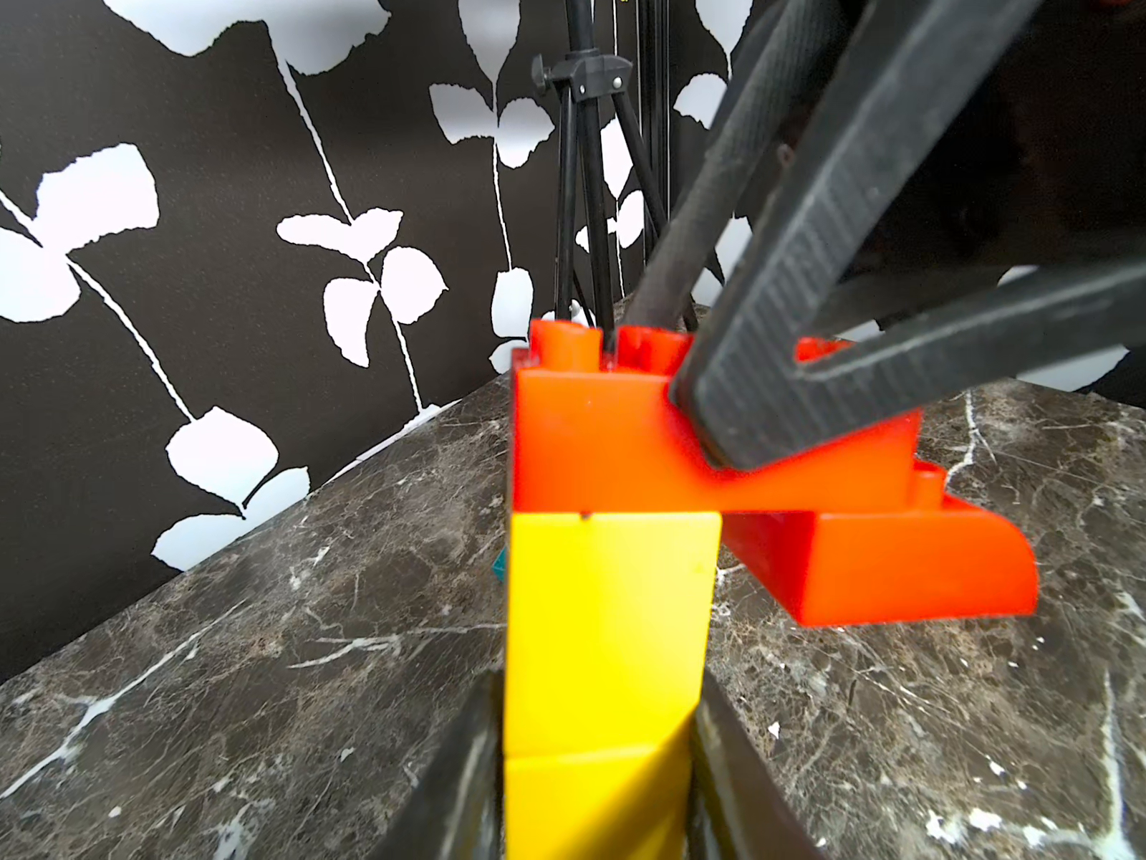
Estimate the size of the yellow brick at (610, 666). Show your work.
Physical size ≈ 3.6 cm
Opposite edges: (608, 749), (615, 514)
Size in pixels = √((615 − 608)² + (749 − 514)²) = 235 px
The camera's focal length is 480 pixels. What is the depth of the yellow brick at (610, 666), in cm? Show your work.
Depth = focal length × physical size / size in pixels = 480 × 3.6 / 235 = 7.4 cm
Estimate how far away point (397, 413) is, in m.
0.58
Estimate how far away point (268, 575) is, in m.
0.41
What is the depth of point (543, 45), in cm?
56.9
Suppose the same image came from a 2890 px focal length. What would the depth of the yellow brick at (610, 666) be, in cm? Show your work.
Depth = focal length × physical size / size in pixels = 2890 × 3.6 / 235 = 44.3 cm
